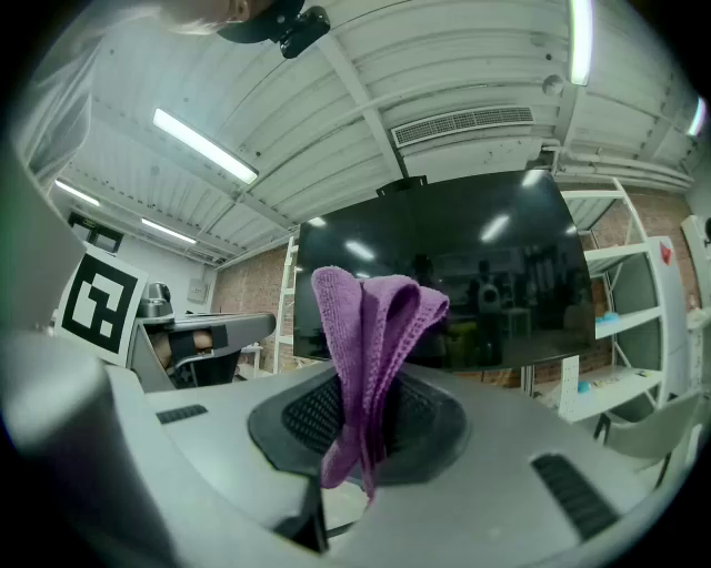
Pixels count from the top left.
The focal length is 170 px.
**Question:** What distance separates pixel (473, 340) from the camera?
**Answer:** 0.467 m

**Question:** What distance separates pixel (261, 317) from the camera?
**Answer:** 0.153 m

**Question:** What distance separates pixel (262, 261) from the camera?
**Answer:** 3.012 m

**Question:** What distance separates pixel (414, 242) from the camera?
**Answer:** 0.590 m

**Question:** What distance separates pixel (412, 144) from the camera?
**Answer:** 1.188 m

